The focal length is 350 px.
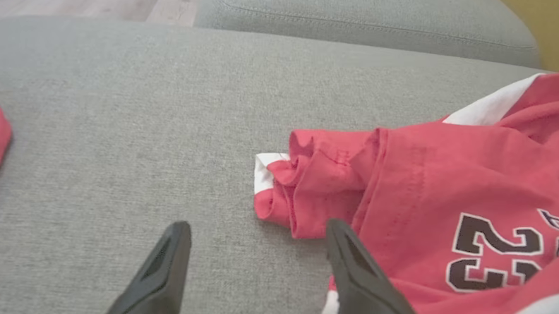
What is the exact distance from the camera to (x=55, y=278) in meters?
0.135

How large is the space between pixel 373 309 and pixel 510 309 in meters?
0.067

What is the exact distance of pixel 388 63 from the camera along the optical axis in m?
0.340

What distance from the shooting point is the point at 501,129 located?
0.198 metres

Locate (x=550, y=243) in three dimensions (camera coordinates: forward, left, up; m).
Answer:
(0.133, -0.104, -0.033)

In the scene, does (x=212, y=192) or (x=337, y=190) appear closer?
(x=337, y=190)

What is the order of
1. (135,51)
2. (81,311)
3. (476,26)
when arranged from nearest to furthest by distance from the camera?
(81,311) < (135,51) < (476,26)

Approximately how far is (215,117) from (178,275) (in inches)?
6.10

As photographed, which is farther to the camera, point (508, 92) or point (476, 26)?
point (476, 26)

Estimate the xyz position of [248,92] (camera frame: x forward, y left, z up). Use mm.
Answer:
(256, 23, 46)

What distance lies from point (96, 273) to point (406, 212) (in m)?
0.133

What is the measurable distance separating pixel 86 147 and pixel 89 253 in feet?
0.242

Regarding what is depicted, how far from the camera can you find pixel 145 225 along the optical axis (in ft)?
0.523

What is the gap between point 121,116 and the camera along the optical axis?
0.218m

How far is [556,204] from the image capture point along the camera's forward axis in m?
0.148

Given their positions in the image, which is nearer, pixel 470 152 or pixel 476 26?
pixel 470 152

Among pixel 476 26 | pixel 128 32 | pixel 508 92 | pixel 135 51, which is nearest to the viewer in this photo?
pixel 508 92

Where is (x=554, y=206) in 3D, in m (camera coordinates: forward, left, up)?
(0.148, -0.116, -0.021)

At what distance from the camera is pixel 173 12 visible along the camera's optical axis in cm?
131.4

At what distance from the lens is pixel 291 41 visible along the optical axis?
0.356m

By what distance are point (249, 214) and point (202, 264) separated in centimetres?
3.6

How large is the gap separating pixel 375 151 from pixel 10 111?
0.224 m

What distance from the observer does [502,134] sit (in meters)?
0.196
